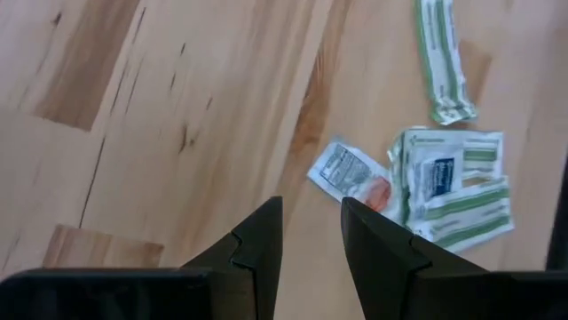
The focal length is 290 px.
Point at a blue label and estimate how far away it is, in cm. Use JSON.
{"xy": [442, 172], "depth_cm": 18.2}
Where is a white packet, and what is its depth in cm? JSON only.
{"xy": [468, 218], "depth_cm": 19.7}
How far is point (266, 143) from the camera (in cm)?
14.7
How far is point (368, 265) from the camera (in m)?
0.08
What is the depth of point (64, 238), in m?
0.12
